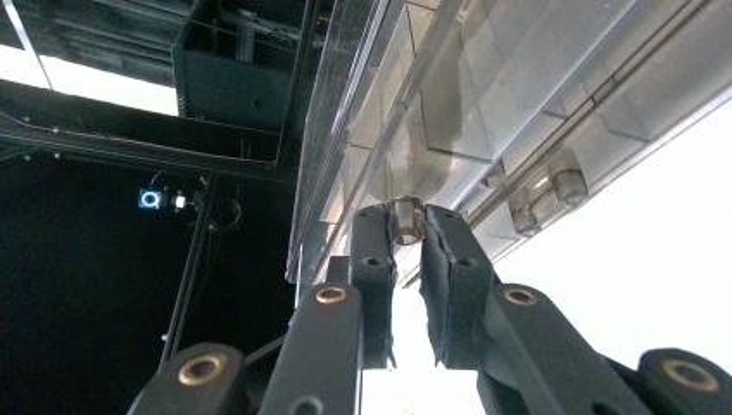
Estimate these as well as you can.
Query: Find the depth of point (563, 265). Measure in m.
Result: 0.157
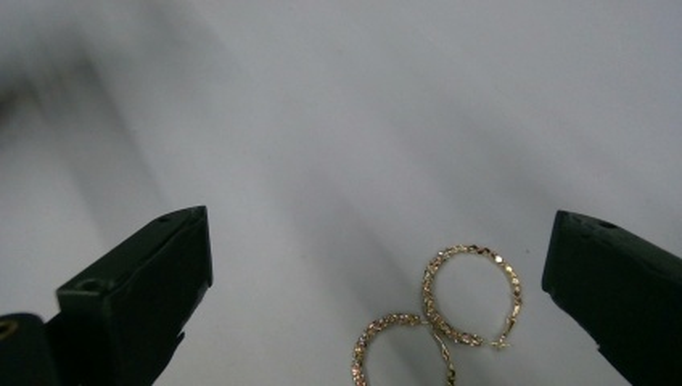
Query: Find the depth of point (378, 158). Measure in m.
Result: 0.186
